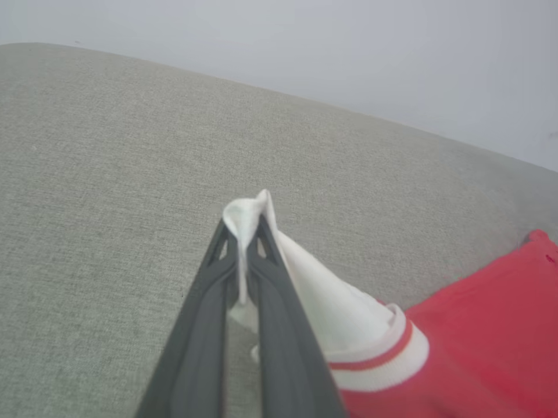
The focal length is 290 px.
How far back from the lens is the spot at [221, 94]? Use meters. 0.372 metres.
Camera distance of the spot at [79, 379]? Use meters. 0.136 metres.
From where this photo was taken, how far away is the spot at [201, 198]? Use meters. 0.228 metres.
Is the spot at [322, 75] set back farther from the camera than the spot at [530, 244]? Yes.
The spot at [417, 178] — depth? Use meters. 0.343 metres.
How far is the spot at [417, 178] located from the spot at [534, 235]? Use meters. 0.136 metres.
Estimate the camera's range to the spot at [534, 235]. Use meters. 0.323 metres.
